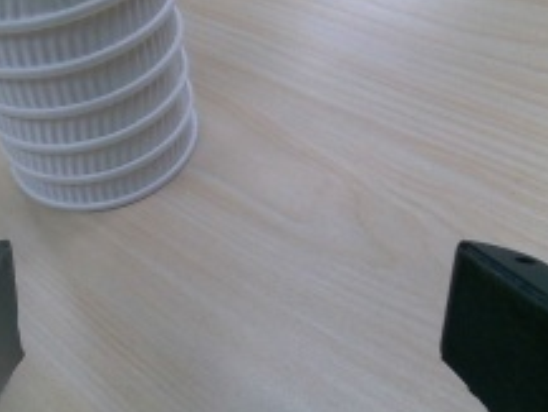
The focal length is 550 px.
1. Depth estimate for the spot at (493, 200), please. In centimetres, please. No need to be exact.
Around 20 cm
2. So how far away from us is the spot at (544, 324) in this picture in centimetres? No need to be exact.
Around 8 cm
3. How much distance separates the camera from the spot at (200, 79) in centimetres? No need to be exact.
Around 25 cm
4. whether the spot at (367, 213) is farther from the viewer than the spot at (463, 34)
No
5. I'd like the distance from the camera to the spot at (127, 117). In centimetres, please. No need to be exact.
Around 18 cm
